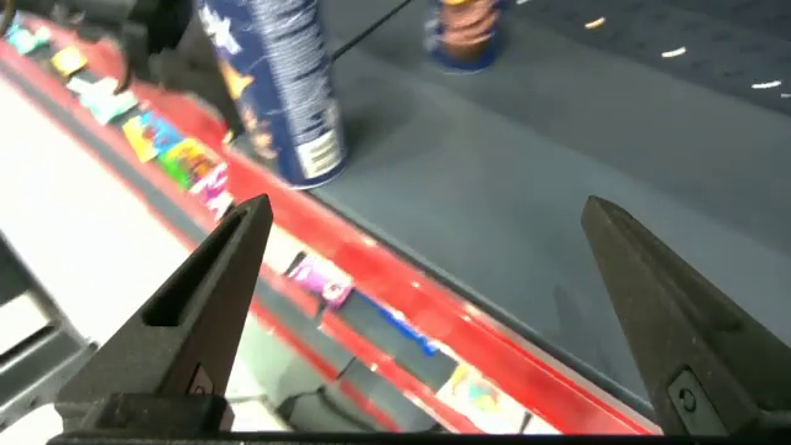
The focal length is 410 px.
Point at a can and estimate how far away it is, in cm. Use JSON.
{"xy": [462, 24], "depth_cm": 32.5}
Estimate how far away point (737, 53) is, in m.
0.336
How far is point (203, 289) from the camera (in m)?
0.087
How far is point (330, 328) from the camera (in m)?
0.700
